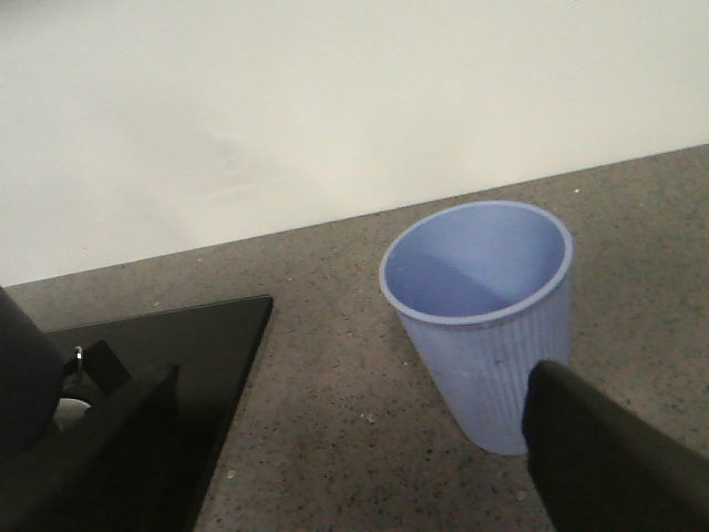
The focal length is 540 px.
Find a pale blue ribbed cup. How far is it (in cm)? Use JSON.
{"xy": [476, 277], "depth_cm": 28.3}
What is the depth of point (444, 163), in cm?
47.3
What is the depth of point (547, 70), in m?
0.41
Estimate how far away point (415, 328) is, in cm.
22.3
